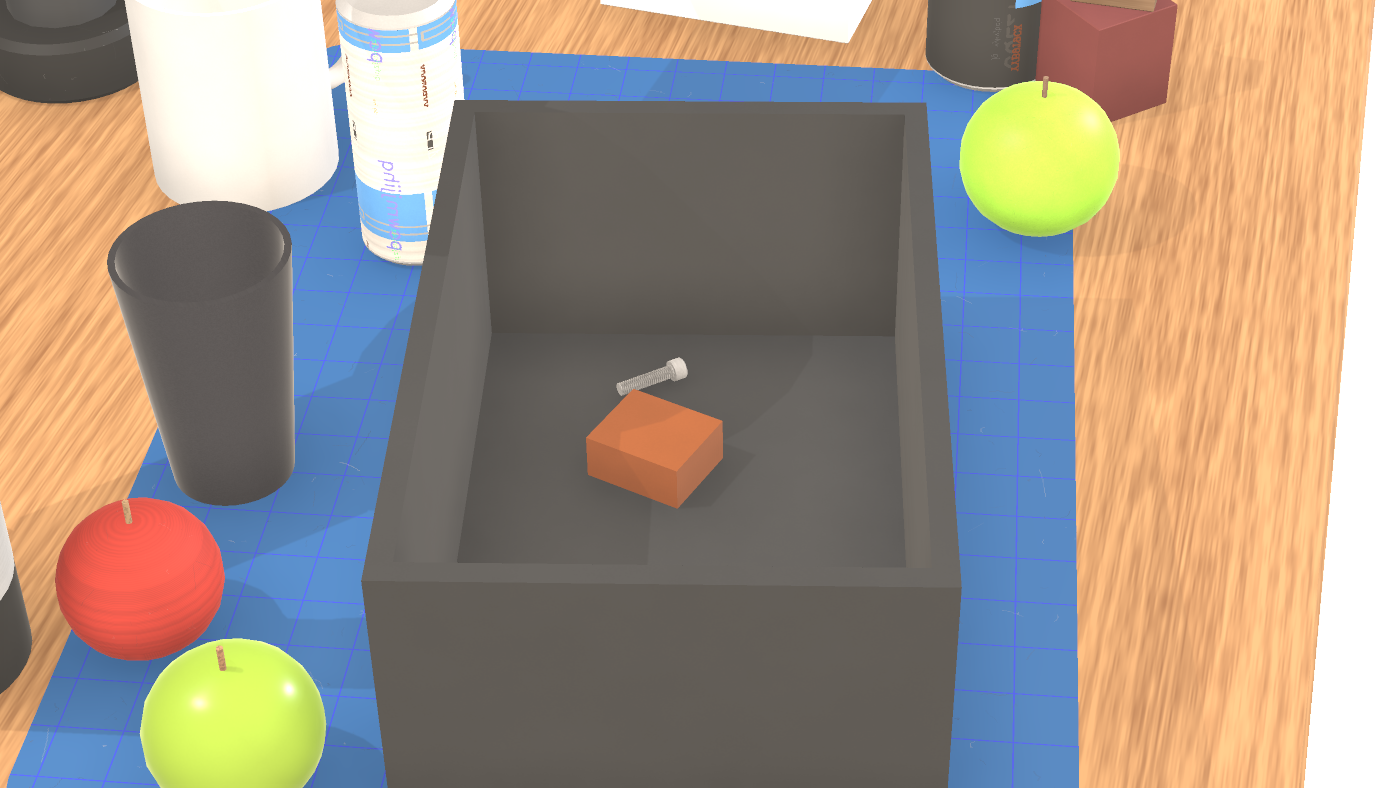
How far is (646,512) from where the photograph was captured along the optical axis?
41.87 inches

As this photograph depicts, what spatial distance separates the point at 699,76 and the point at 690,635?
524mm

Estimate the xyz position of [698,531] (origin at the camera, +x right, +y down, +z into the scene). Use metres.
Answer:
(-0.001, 0.056, 1.054)

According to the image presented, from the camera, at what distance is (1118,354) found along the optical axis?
3.767 ft

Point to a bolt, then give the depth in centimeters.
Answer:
[655, 376], 112.4 centimeters

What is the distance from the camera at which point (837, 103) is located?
1089 mm

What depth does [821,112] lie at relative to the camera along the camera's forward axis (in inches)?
42.68

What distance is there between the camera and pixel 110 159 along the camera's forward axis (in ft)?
4.203

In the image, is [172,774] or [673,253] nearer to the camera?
[172,774]

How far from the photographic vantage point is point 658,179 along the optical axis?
110.6 centimetres

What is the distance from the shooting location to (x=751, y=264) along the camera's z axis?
44.59 inches

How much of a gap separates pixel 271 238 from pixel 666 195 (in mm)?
174

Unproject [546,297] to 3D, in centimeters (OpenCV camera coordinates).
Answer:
(-6.8, -4.3, 114.7)

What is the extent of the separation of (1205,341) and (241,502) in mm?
431

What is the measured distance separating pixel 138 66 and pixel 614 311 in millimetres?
265

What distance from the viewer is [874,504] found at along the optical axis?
1.066 meters

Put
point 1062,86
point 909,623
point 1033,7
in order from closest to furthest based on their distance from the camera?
point 909,623 < point 1062,86 < point 1033,7

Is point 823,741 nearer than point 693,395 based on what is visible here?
Yes

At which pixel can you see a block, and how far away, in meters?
(655, 448), 1.064 meters
